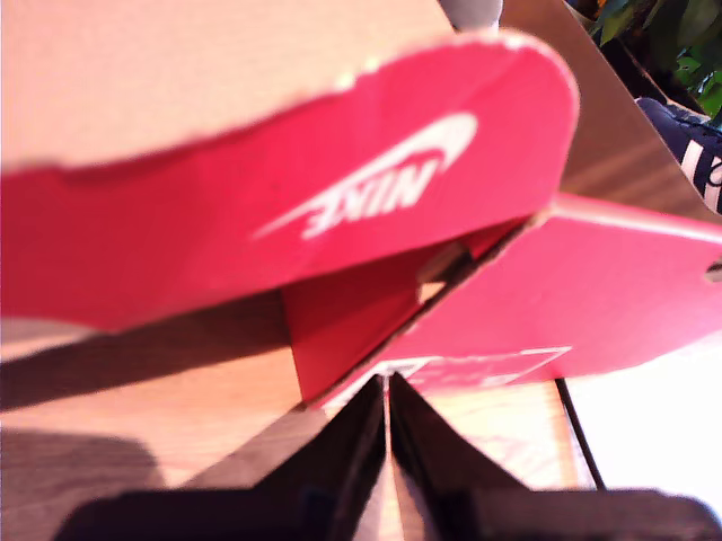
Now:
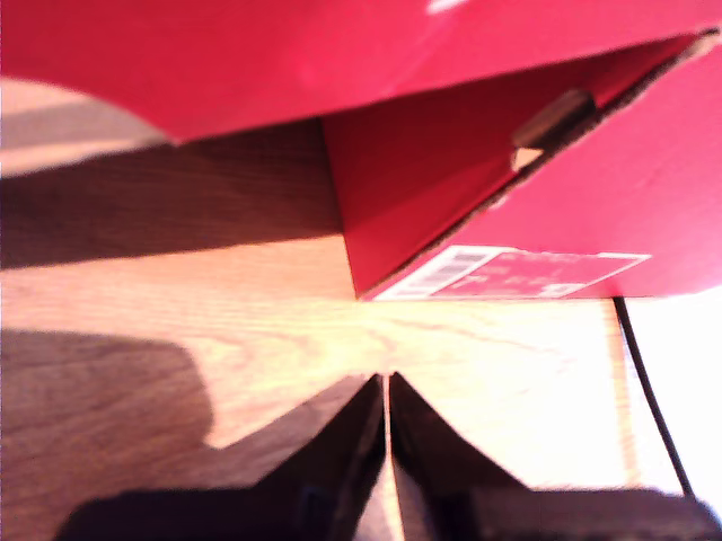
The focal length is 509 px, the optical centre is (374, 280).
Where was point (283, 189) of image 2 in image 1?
[233, 310]
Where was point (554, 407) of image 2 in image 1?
hidden
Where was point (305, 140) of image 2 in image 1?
hidden
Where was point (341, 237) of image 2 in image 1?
[289, 349]
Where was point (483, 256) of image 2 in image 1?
[412, 365]
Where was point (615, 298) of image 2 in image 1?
[556, 379]
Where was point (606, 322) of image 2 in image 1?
[549, 404]
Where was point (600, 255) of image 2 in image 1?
[523, 352]
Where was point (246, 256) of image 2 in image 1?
[197, 379]
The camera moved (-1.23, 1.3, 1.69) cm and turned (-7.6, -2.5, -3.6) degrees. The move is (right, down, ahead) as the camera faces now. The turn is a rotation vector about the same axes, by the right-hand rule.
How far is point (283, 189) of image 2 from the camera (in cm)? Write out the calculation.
Match in image 1: (233, 310)
Lens distortion: small
Without the rotation = (233, 310) rotated by (7.6, 2.5, 3.6) degrees = (257, 234)
Parallax in y = 234 - 189 = 45 px
Pixels from centre = 234 - 280 = -46 px
Depth = (focal length * move down - pixels from centre * move ahead) / parallax = (509 * 1.3 - (-46) * 1.69) / 45 = (661.7 - (-77.74)) / 45 = 739.44 / 45 = 16.4 cm
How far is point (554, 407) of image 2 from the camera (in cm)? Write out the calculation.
Match in image 1: hidden, so can't triangulate
Depth by eye: about 18.7 cm
